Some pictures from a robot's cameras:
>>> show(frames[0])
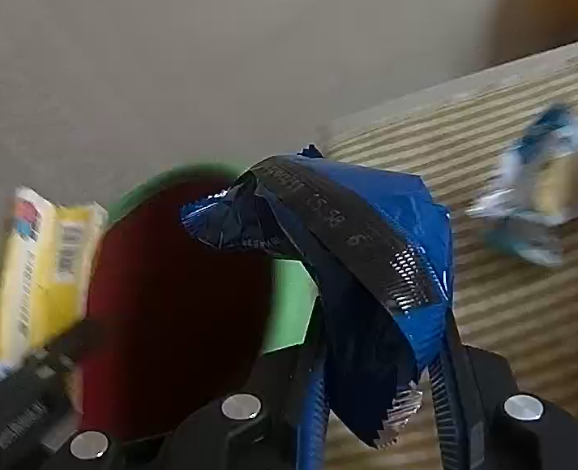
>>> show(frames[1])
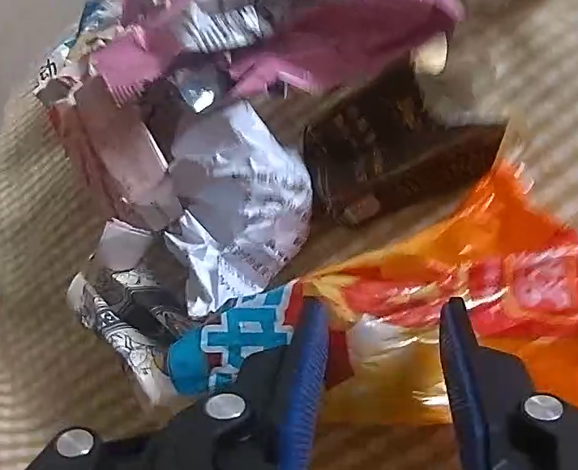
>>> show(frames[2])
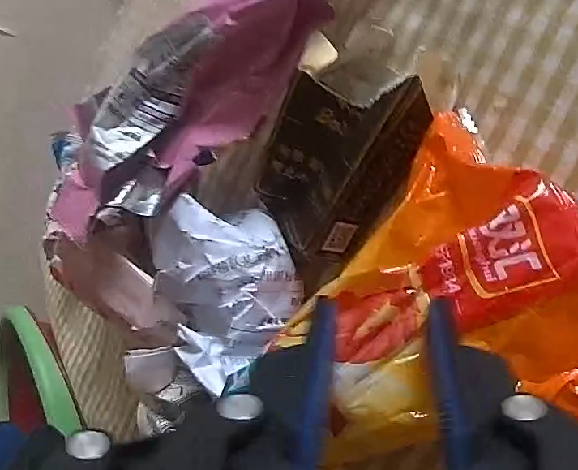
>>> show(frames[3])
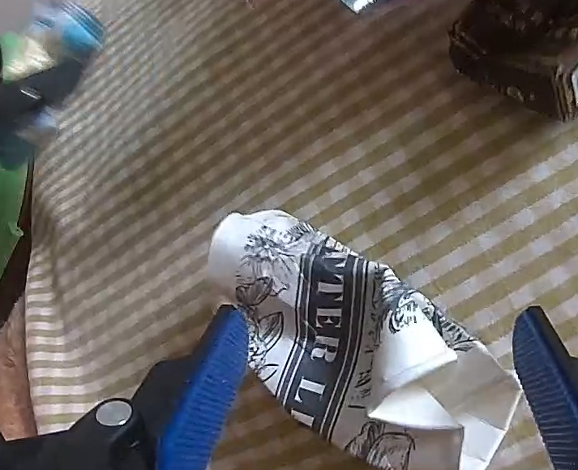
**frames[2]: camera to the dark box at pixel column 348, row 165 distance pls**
Roughly 16.7 cm.

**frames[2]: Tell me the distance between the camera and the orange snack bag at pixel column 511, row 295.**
Roughly 11.0 cm.

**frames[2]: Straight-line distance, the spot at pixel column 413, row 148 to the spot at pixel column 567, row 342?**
About 8.4 cm, straight-line.

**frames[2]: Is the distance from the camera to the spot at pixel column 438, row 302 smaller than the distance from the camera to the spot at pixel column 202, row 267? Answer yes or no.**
yes

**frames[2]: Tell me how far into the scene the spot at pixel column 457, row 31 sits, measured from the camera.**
That's 16.6 cm.

